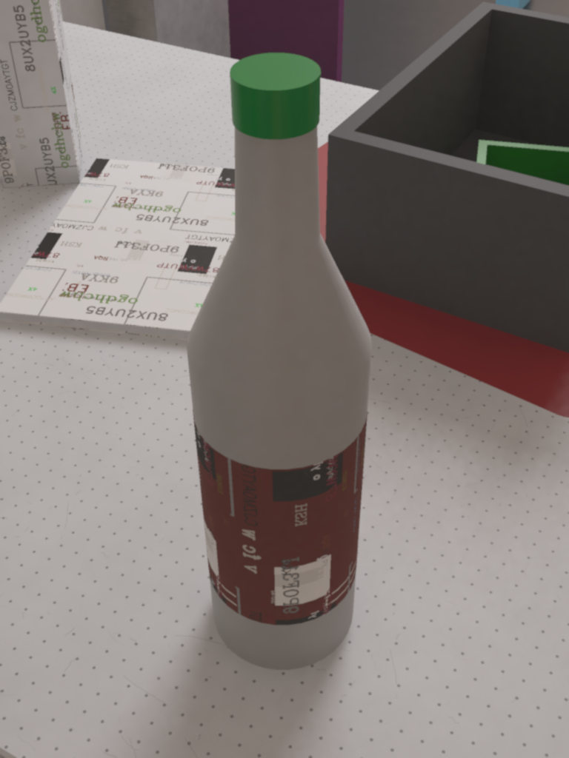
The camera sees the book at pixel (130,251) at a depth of 75 cm.
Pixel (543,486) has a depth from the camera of 57 cm.
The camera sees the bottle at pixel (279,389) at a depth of 35 cm.
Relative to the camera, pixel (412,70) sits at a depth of 74 cm.
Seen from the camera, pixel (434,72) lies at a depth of 77 cm.
